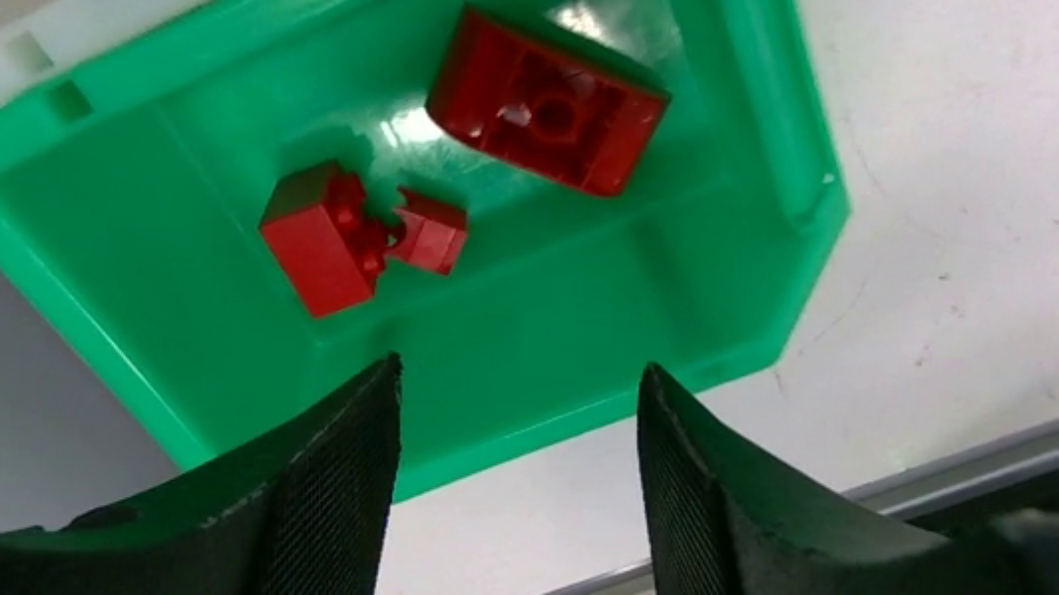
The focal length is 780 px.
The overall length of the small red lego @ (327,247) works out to 4.2 cm.
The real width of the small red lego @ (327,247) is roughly 2.7 cm.
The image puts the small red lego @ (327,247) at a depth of 21.1 cm.
